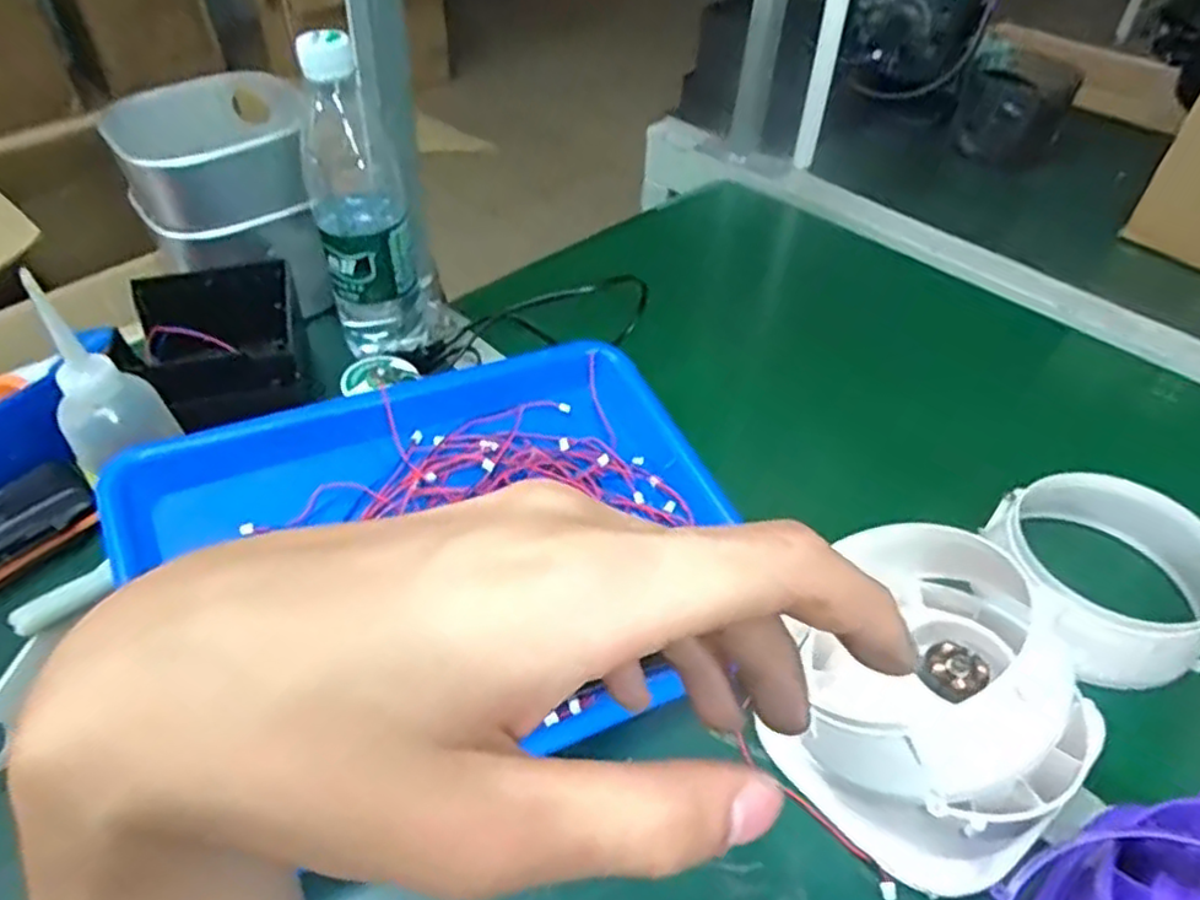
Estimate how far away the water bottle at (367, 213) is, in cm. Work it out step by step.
Endpoints: (317, 28), (399, 355)
Physical span ≈ 24.1 cm
Span in pixels = √((399 - 317)² + (355 - 28)²) = 337 px
Focal length ≈ 780 px
Depth = focal length · physical span / span in pixels = 780 · 24.1 / 337 = 55.8 cm
